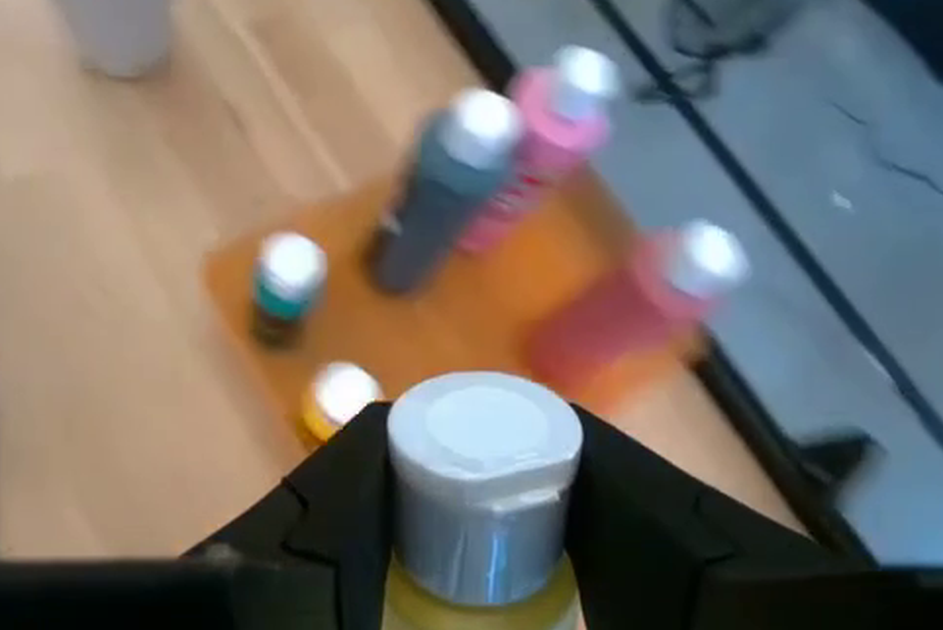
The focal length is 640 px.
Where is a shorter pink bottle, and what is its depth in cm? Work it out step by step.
Pixel: (649, 299)
Edges: (608, 272), (665, 344)
Size in pixels = sqrt((665 - 608)**2 + (344 - 272)**2) = 92 px
Physical size ~ 4.8 cm
Depth = focal length * physical size / size in pixels = 640 * 4.8 / 92 = 33.4 cm
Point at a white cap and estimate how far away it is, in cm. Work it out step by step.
Pixel: (481, 132)
Edges: (468, 163), (495, 93)
Size in pixels = sqrt((495 - 468)**2 + (163 - 93)**2) = 75 px
Physical size ~ 3.2 cm
Depth = focal length * physical size / size in pixels = 640 * 3.2 / 75 = 27.3 cm
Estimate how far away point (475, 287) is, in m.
0.44
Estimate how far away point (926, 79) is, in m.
2.16
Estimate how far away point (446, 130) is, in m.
0.29
